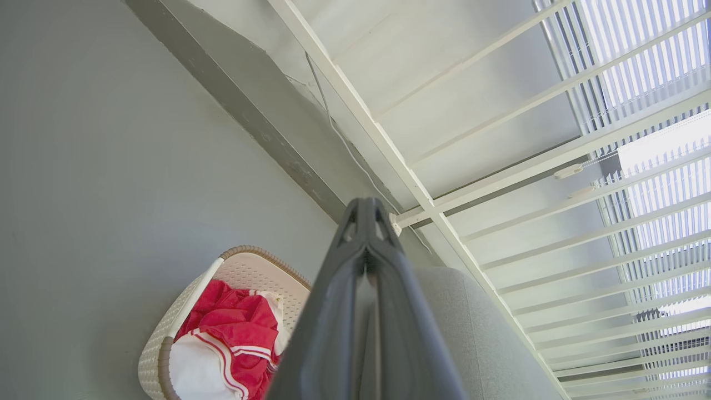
point [148, 316] z distance from camera: 395 mm
depth at point [218, 23]: 700 mm
straight-line distance point [388, 169] to point [155, 98]: 791 mm
